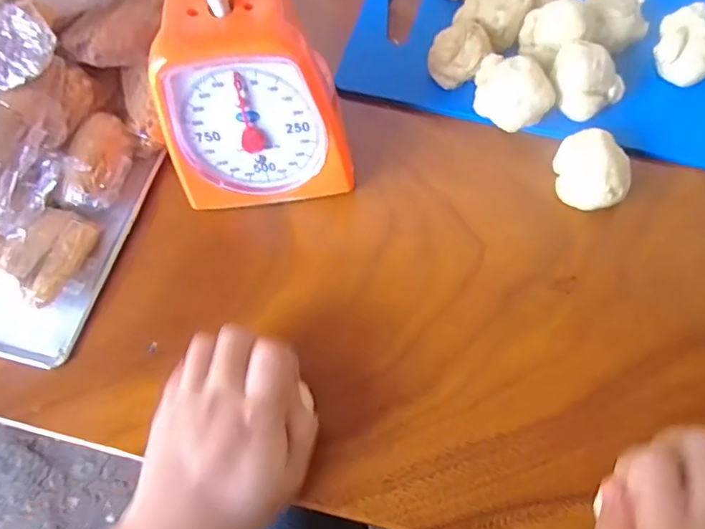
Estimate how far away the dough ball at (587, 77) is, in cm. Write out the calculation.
Opposite edges: (586, 40), (586, 122)
True span ~ 6.3 cm
Span in pixels = 122 - 40 = 82 px
Focal length ~ 510 px
Distance = focal length * true span / span in pixels = 510 * 6.3 / 82 = 39.2 cm
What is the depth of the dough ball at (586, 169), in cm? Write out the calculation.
Opposite edges: (591, 128), (591, 212)
True span ~ 6.1 cm
Span in pixels = 212 - 128 = 84 px
Distance = focal length * true span / span in pixels = 510 * 6.1 / 84 = 37.0 cm
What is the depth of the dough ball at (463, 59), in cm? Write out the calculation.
Opposite edges: (429, 75), (487, 34)
True span ~ 5.7 cm
Span in pixels = sqrt((487 - 429)**2 + (75 - 34)**2) = 71 px
Distance = focal length * true span / span in pixels = 510 * 5.7 / 71 = 40.9 cm
